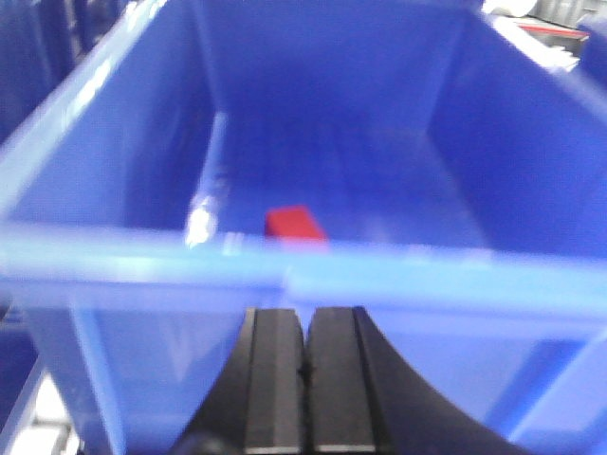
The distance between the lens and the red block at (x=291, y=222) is 39.3 centimeters.
